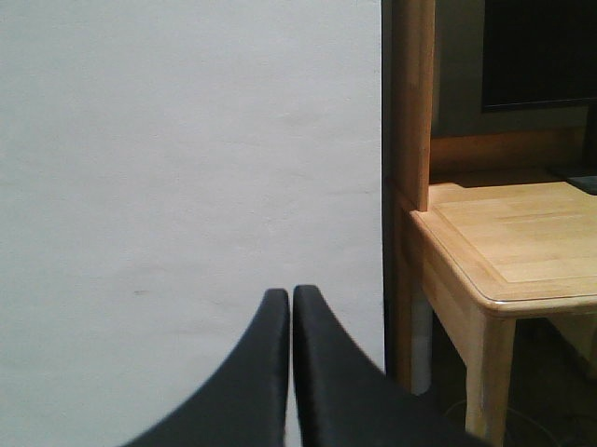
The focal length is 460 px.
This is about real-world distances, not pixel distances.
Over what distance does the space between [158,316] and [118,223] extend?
19.8cm

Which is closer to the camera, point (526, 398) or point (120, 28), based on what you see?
point (120, 28)

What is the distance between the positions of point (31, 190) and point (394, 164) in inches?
26.49

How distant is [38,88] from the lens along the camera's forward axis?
75.0 centimetres

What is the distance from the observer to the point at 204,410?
0.221 feet

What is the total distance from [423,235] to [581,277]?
235mm

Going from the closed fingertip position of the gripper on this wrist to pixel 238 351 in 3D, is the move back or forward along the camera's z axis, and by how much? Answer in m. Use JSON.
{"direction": "back", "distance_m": 0.036}

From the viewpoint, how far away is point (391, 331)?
3.451ft

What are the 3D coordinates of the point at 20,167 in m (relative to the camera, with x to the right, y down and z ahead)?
(-0.459, -0.063, 0.794)

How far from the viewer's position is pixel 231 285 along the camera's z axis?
34.30 inches

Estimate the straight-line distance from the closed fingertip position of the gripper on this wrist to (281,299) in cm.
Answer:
0.7

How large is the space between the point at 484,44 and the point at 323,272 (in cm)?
49.1

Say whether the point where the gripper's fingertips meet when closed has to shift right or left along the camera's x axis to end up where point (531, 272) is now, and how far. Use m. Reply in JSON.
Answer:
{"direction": "right", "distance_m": 0.306}

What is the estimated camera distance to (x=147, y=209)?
0.819m

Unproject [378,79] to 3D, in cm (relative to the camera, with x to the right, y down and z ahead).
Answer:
(13.9, -19.9, 74.1)

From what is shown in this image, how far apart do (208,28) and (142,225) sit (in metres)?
0.357

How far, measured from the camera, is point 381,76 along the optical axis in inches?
29.17

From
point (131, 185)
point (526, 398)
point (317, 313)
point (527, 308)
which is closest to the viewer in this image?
point (317, 313)

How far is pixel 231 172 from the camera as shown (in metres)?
0.798

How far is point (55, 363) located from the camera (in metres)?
0.927

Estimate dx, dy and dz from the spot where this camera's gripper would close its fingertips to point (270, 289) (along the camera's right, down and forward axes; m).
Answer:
(-0.039, 0.131, 0.753)

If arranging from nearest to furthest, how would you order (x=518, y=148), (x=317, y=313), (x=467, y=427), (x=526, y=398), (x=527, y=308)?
(x=317, y=313)
(x=527, y=308)
(x=467, y=427)
(x=518, y=148)
(x=526, y=398)

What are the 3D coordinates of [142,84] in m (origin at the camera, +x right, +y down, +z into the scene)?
(-0.239, -0.194, 0.750)

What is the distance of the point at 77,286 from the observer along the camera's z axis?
0.869 m

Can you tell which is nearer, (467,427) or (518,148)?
(467,427)

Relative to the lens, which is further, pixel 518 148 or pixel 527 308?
pixel 518 148

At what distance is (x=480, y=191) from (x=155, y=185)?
60.9 centimetres
